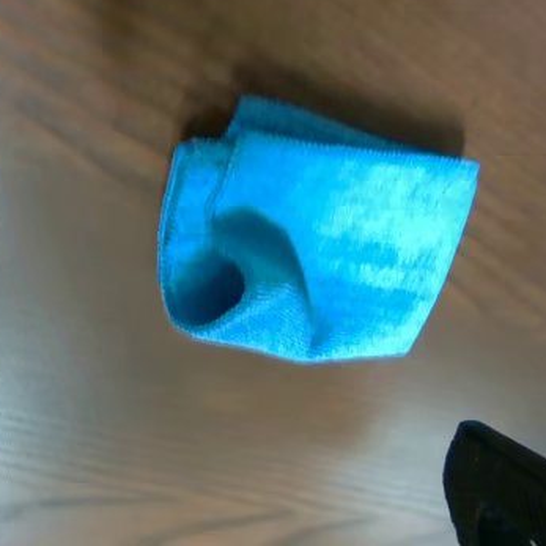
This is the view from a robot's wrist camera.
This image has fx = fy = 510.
Input: How far does the arm still need to advance before the fingertips are even with the cloth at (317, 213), in cm? A rough figure will do.
Output: 15
Input: Left or right of the claw is the cloth?
Output: right
